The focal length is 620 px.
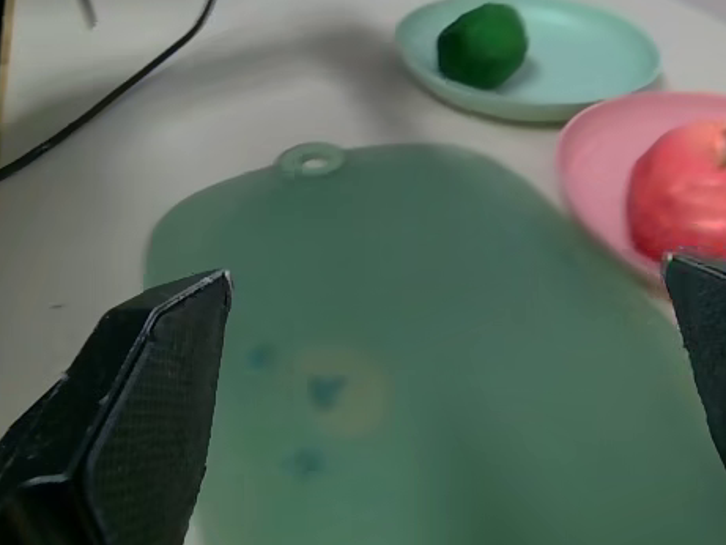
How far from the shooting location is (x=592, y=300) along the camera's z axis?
286 millimetres

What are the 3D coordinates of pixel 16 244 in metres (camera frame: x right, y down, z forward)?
(-0.177, -0.014, 0.323)

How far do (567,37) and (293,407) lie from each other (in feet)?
1.288

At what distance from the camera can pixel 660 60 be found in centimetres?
43.7

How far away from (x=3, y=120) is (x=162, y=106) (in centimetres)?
10.1

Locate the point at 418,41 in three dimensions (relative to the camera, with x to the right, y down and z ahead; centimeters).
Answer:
(4.3, -17.8, 47.1)

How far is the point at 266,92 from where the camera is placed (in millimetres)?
433

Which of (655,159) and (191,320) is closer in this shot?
(191,320)

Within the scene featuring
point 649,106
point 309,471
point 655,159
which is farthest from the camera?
point 649,106

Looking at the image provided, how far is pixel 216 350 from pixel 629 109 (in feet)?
1.206

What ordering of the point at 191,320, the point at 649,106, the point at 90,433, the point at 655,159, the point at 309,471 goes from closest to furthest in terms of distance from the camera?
the point at 90,433 < the point at 191,320 < the point at 309,471 < the point at 655,159 < the point at 649,106

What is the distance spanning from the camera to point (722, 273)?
0.278ft

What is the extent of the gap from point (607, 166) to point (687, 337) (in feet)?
0.968

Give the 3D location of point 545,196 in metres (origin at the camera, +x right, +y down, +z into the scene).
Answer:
(0.102, -0.043, 0.344)

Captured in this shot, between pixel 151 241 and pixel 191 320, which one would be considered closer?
pixel 191 320

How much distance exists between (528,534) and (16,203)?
30.7 centimetres

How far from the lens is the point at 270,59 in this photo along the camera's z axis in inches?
18.45

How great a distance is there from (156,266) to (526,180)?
208 millimetres

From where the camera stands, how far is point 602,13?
49.9cm

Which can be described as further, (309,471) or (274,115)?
(274,115)

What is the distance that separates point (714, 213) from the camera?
0.890 ft

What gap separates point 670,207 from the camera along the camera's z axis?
284mm

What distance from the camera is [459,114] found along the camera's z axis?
0.414 m
